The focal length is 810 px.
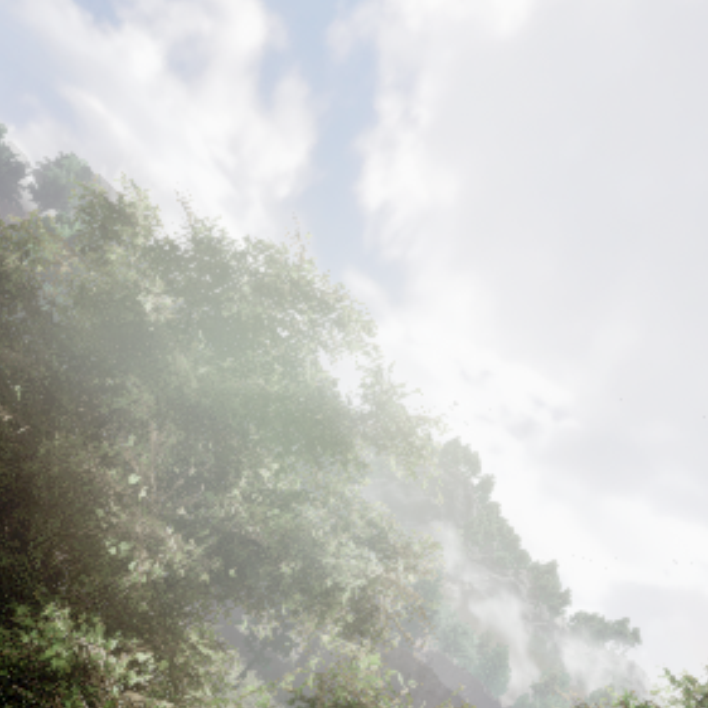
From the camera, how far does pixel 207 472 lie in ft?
34.9

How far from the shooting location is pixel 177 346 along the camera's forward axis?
8.38 metres

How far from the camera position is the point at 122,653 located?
6.52 meters

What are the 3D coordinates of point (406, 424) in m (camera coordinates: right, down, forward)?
(0.63, 0.84, 9.15)

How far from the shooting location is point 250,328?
996cm

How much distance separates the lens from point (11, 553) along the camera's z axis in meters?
7.57

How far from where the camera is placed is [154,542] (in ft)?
23.0

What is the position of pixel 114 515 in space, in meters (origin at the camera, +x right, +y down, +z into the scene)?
(-2.03, 1.41, 6.97)

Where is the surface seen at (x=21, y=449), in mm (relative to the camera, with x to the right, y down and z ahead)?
(-2881, 873, 7208)

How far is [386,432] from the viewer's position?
9.28 m

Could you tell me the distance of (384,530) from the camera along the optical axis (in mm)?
10858

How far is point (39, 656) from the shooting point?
5920mm
